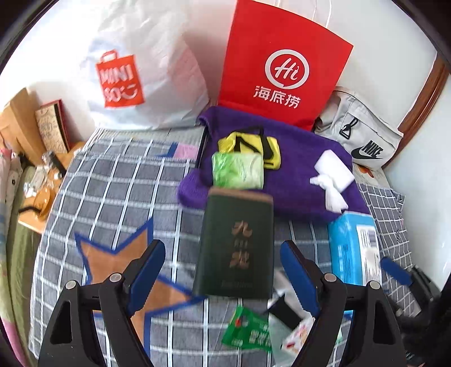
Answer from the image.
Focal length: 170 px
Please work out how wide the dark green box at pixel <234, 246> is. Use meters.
Something like 0.08 meters.

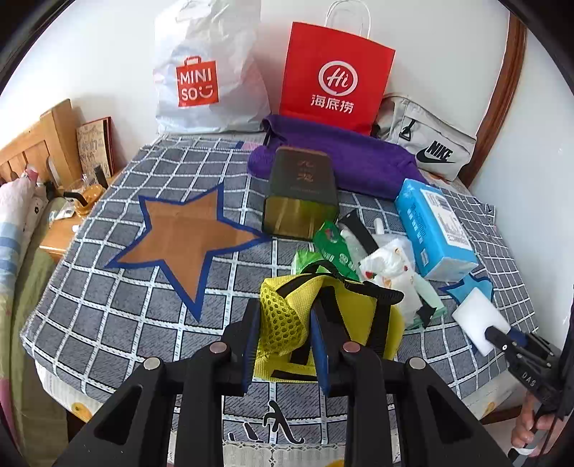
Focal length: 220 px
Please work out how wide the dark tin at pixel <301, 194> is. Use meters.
Something like 0.08 meters.

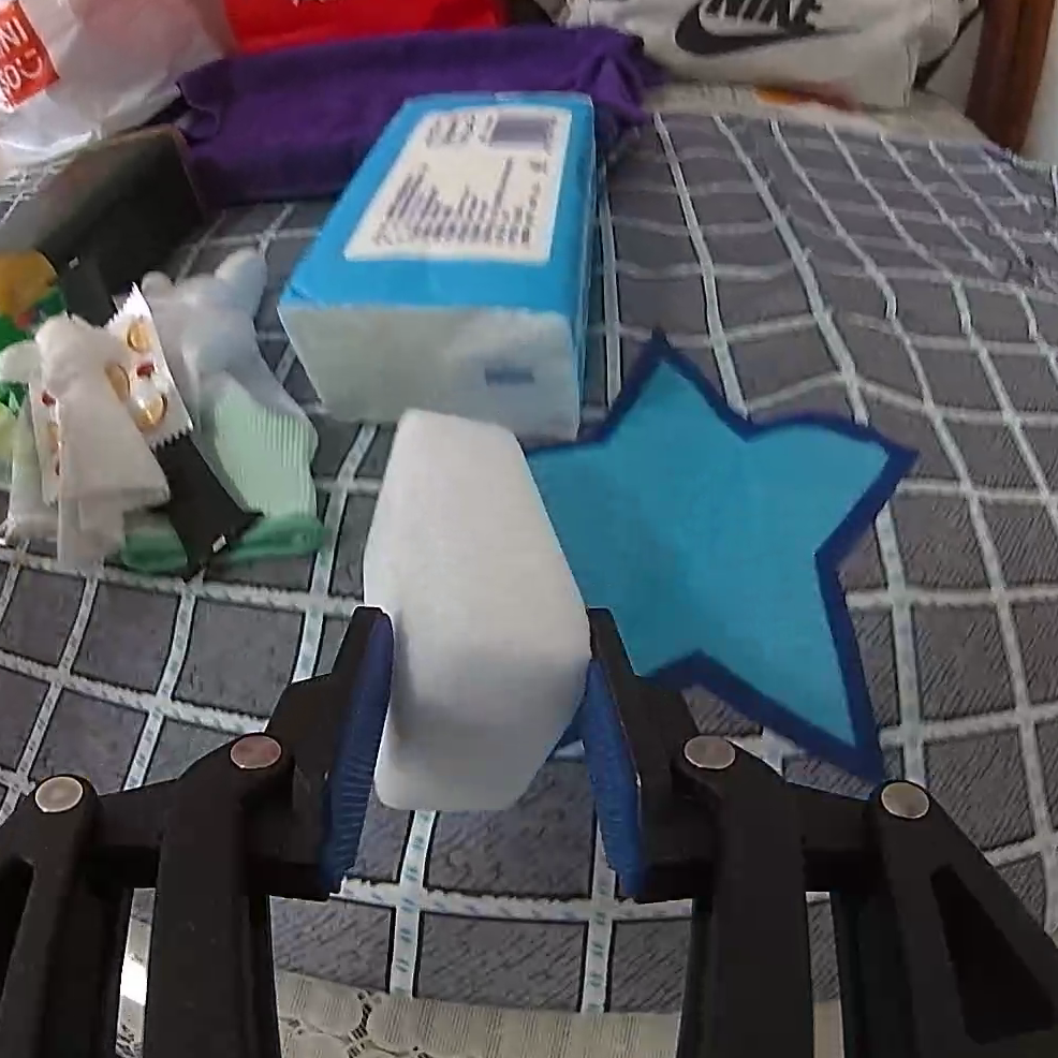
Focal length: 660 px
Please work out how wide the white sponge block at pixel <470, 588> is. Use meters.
Something like 0.03 meters.

